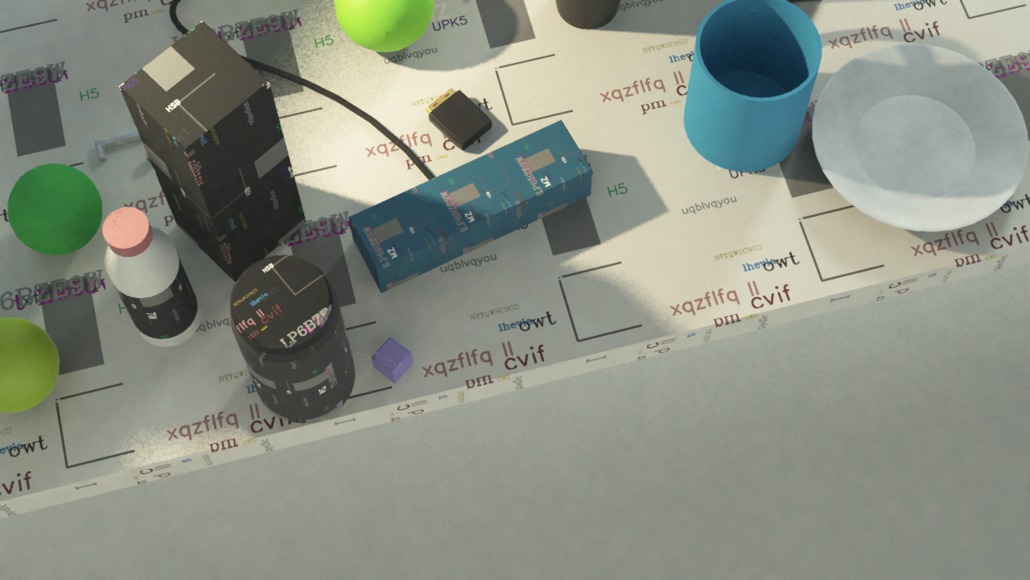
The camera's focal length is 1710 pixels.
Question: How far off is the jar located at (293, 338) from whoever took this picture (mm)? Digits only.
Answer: 1082

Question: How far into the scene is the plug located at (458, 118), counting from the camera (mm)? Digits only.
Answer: 1293

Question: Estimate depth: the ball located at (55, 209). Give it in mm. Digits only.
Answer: 1207

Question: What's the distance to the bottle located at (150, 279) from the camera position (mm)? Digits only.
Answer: 1135

